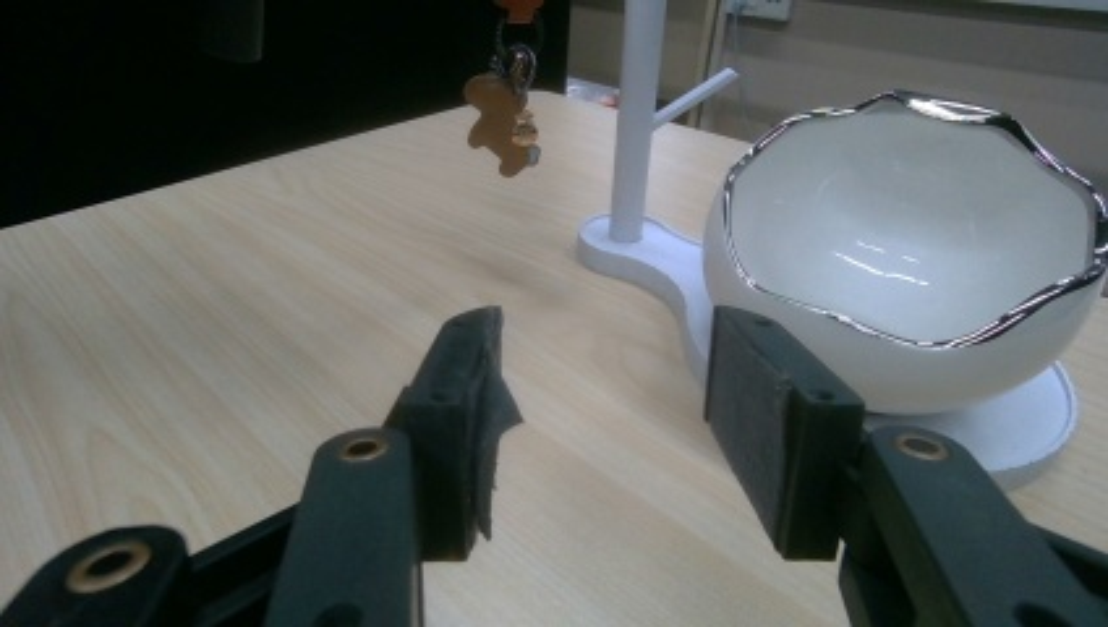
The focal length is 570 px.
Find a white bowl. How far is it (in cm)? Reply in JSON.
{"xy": [905, 231], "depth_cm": 25.5}
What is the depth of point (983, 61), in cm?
130.7
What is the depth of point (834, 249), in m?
0.261
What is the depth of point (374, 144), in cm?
50.5
